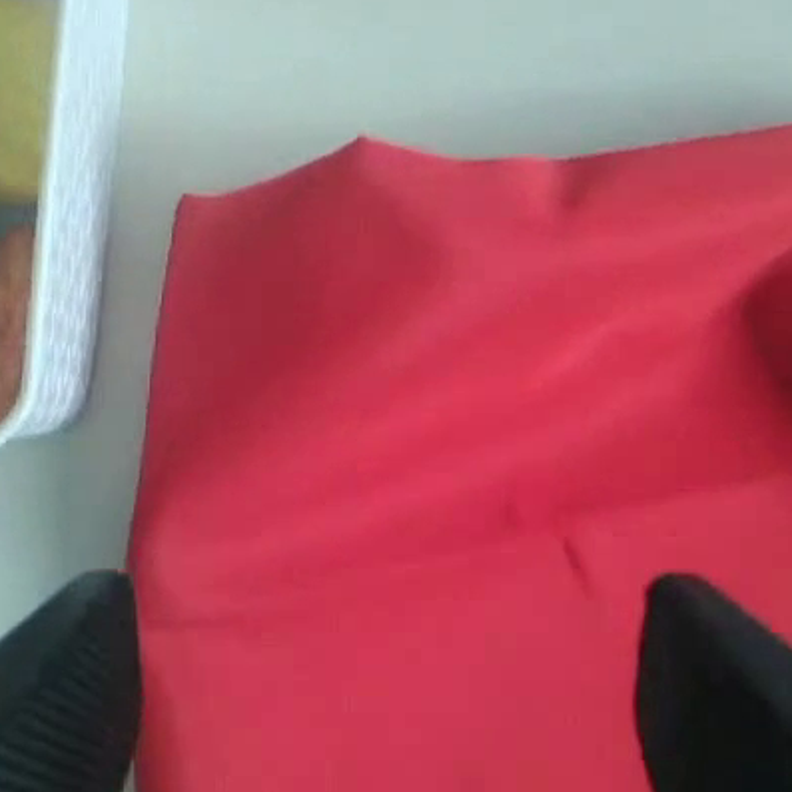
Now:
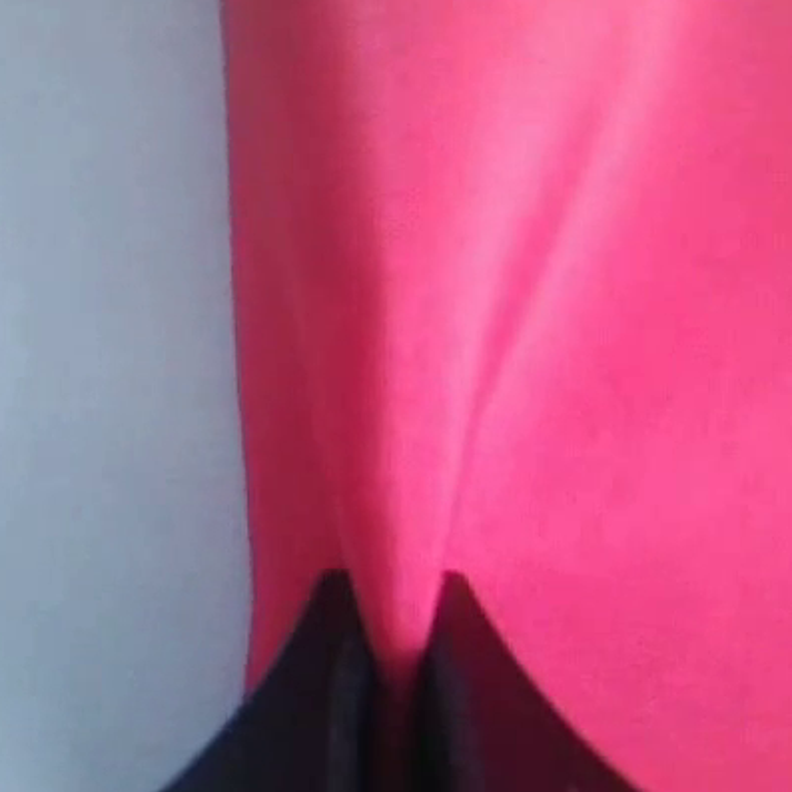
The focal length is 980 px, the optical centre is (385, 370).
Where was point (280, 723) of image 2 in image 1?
on the gripper
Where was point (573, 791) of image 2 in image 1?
on the gripper
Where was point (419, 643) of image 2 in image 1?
on the gripper
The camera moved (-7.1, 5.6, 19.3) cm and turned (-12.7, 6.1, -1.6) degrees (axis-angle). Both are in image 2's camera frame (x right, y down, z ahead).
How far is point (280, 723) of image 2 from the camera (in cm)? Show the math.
In image 1: it moves with the camera, so can't triangulate
Depth ≈ 8.2 cm
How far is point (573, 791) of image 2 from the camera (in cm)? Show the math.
In image 1: it moves with the camera, so can't triangulate
Depth ≈ 7.3 cm
